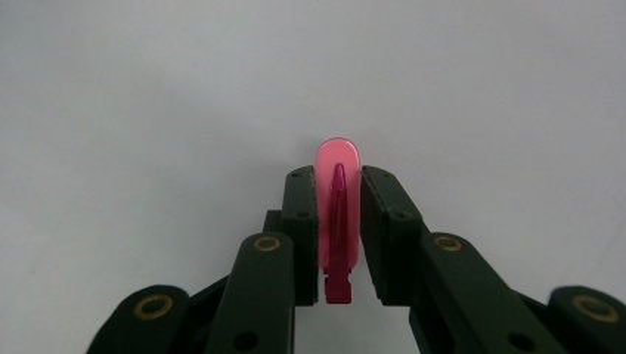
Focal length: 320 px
[INFO] the point at (561, 260) compared to the point at (337, 198), nearer: The point at (337, 198).
[INFO] the point at (424, 303) compared to the point at (352, 64), nearer: The point at (424, 303).
[INFO] the point at (304, 282) compared to the point at (55, 251), nearer: The point at (304, 282).
[INFO] distance between the point at (424, 303) and the point at (561, 260): 9 centimetres.
[INFO] estimated 3D distance, the point at (337, 198) to the point at (352, 64): 6 centimetres.
[INFO] range to the point at (151, 90): 12 centimetres.
